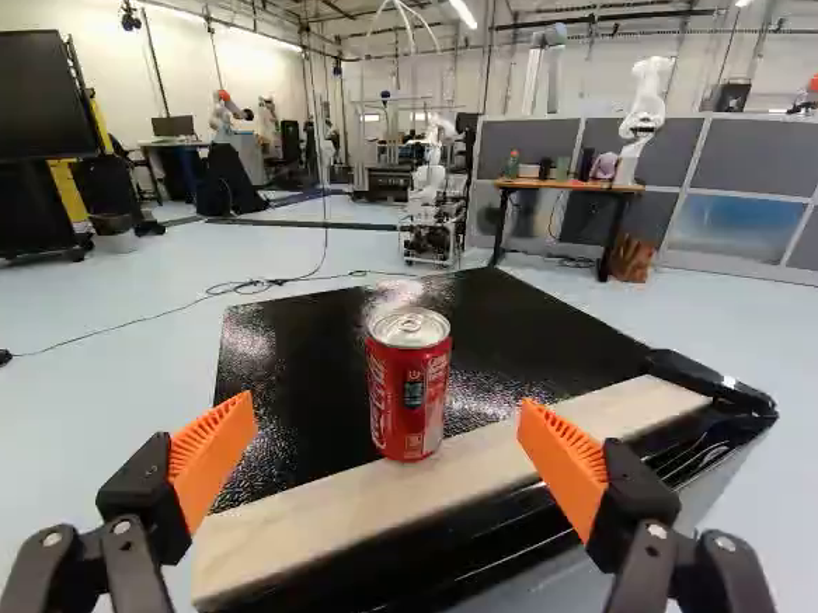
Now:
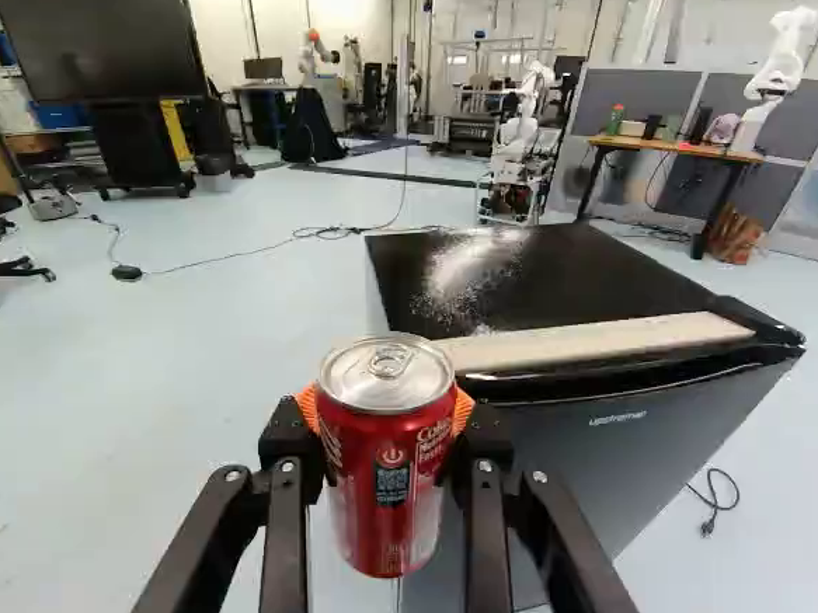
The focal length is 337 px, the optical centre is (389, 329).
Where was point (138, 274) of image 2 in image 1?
[6, 358]
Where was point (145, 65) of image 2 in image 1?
[25, 124]
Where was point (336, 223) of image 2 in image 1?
[255, 276]
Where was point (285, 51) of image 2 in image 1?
[195, 109]
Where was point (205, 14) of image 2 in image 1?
[107, 77]
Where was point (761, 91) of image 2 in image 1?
[633, 130]
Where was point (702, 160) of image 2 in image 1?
[592, 194]
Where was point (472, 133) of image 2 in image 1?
[390, 182]
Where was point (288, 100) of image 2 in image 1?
[203, 156]
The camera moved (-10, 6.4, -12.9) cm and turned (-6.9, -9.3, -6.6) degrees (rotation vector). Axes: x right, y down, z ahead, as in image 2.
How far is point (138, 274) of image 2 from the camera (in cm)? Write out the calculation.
In image 1: (6, 358)
Lens distortion: too large to triangulate
Depth: about 216.1 cm
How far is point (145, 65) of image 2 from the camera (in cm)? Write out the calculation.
In image 1: (25, 124)
Lens distortion: too large to triangulate
Depth: about 279.8 cm
